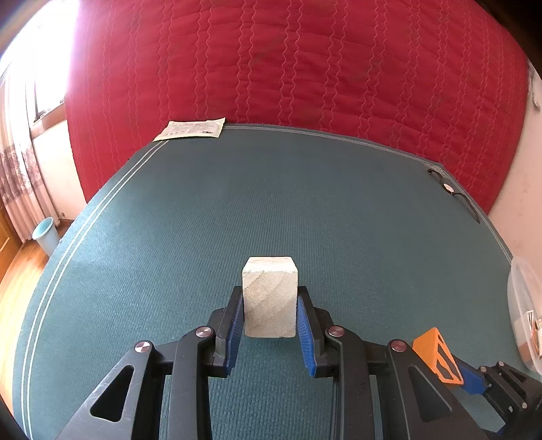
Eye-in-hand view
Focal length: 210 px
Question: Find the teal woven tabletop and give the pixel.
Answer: column 271, row 203

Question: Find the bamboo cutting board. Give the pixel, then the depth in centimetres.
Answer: The camera can't see the bamboo cutting board from here.

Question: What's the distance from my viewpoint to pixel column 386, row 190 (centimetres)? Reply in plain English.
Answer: Pixel column 386, row 190 lies at roughly 29.0 cm from the camera.

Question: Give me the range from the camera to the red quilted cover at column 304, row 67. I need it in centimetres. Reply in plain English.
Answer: Seen from the camera, the red quilted cover at column 304, row 67 lies at a depth of 34.8 cm.

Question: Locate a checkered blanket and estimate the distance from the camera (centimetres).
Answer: I'd need a view that shows the checkered blanket, and this one doesn't.

